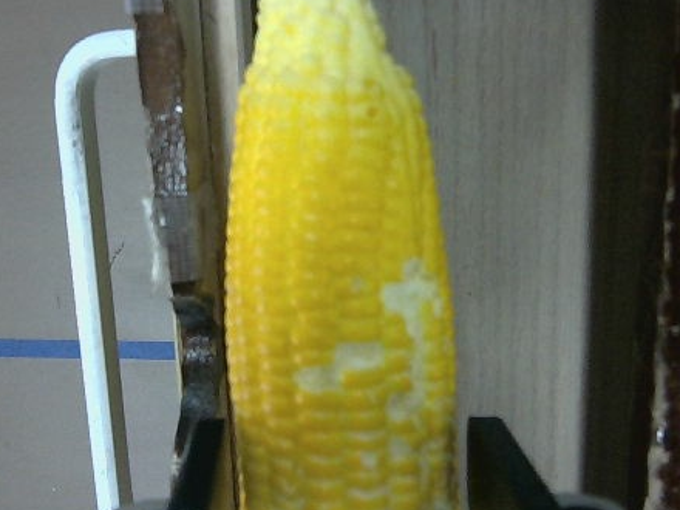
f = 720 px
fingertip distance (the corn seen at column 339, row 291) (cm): 5.4
